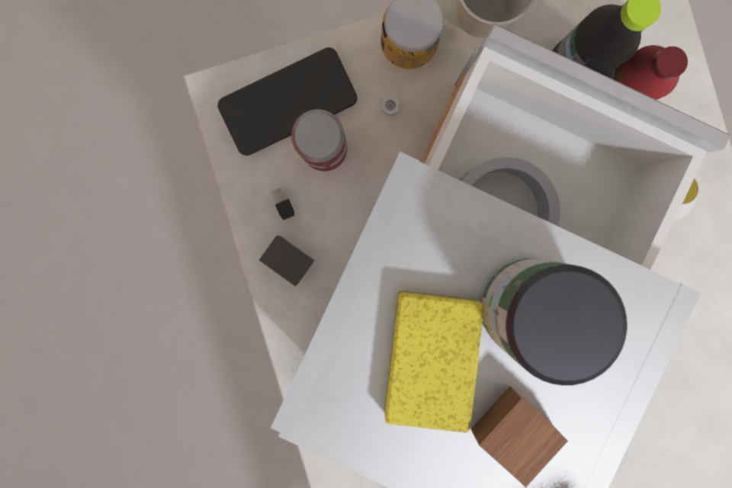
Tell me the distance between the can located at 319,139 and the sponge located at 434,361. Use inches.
roughly 12.2 inches
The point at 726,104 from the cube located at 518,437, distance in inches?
roughly 59.0 inches
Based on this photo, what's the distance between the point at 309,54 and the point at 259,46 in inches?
roughly 35.8 inches
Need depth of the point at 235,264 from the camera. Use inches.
roughly 70.6 inches
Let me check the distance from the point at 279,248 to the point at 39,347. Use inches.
roughly 44.7 inches
